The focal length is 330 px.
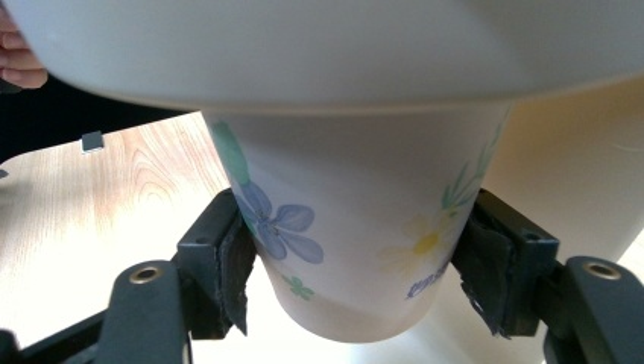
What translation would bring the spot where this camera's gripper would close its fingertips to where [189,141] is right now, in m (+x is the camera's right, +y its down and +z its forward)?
(-0.162, -0.053, 0.269)

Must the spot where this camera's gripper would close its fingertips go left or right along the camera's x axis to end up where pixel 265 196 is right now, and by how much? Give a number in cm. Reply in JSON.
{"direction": "left", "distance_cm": 1.9}

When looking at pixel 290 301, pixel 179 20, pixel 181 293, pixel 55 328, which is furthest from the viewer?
pixel 55 328

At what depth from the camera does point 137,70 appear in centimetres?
3.6

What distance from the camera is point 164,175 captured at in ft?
1.07

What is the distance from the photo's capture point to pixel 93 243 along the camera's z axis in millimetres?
252

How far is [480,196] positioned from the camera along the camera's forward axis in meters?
0.09

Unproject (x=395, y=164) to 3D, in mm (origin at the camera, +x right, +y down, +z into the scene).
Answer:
(12, -3, 52)

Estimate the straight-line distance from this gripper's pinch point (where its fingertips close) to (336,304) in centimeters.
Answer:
4.2

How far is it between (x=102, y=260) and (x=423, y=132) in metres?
0.26

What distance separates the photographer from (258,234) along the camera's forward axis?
7.4 cm

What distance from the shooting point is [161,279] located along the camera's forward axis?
0.06m

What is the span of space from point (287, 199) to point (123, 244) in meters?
0.24

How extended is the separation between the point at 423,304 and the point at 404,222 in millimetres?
36

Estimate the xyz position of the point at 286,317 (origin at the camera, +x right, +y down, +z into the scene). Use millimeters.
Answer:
(-20, 79, 191)

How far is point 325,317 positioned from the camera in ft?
0.27

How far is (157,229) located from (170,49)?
261 mm

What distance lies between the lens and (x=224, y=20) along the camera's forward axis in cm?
3.3

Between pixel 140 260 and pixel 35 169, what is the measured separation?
21.1 centimetres

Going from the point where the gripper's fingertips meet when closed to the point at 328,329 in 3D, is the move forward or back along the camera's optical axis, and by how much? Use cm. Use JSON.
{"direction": "back", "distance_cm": 2.7}

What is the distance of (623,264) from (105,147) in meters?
0.48

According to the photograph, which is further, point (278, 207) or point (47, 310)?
point (47, 310)

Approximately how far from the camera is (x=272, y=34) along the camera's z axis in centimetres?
3.4

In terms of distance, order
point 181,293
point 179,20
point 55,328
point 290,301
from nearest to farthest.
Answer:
point 179,20, point 181,293, point 290,301, point 55,328

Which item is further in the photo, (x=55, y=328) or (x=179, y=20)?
(x=55, y=328)

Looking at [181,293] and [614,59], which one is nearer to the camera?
[614,59]

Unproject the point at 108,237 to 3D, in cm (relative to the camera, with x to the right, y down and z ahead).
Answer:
(-16.7, 4.4, 25.7)
